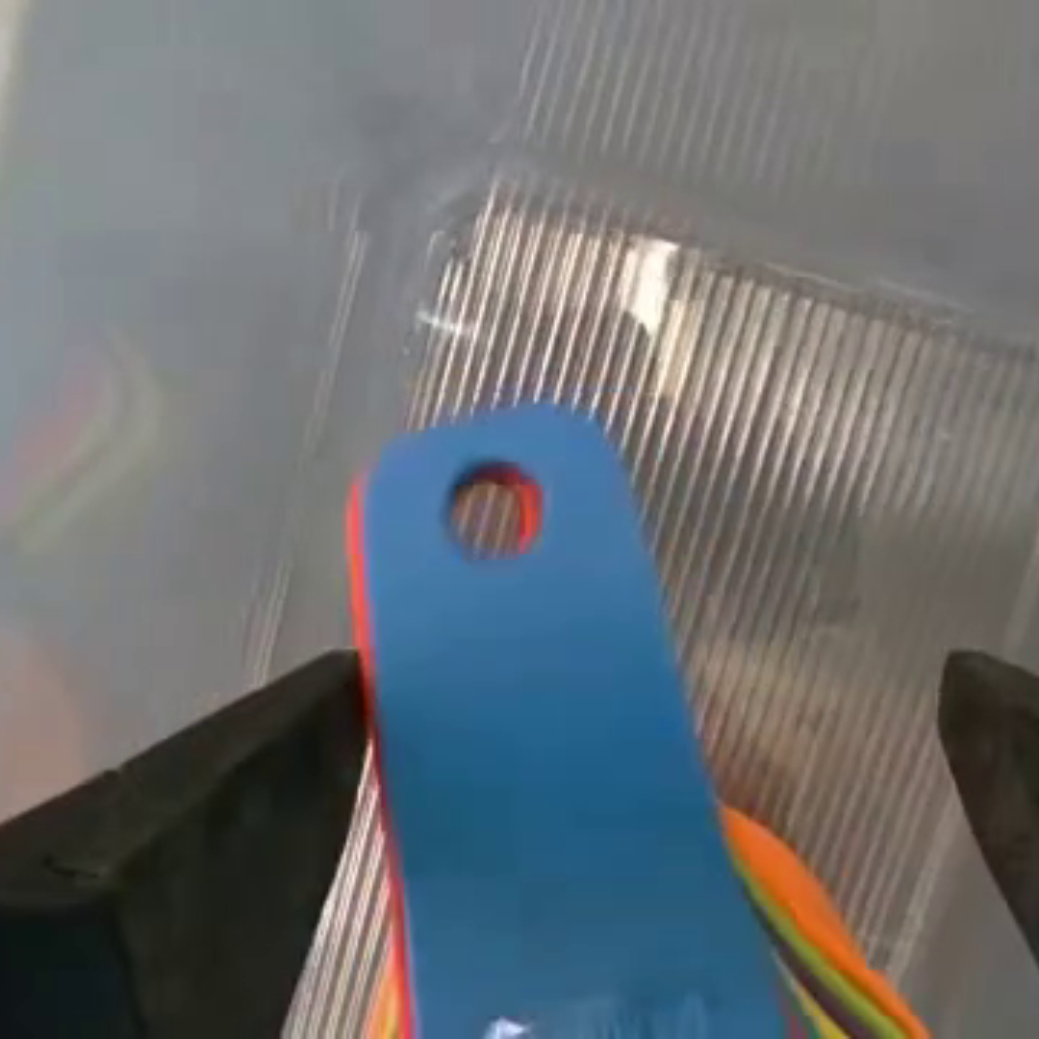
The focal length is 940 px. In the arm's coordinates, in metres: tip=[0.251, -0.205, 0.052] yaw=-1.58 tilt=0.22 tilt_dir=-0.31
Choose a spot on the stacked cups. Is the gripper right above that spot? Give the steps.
Stacked cups: at (541, 720)
Where the gripper would land: (660, 691)
Offset right in the image ≈ -0.014 m
Offset up in the image ≈ 0.001 m
Image right, in the arm's axes = (cos(yaw), sin(yaw)) = (cos(-1.58), sin(-1.58)) = (-0.009, -1.000)
Image up, in the arm's axes = (-sin(yaw), cos(yaw)) = (1.000, -0.009)
Move = offset right · image right + offset up · image up = -0.014 · (-0.009, -1.000) + 0.001 · (1.000, -0.009) = (0.001, 0.014) m
Goal = tip + move = (0.251, -0.205) + (0.001, 0.014) = (0.252, -0.191) m
Distance to move = √(0.001² + 0.014²) = 0.014 m
Lined up (within 0.02 m)? 0.014 < 0.02, so yes
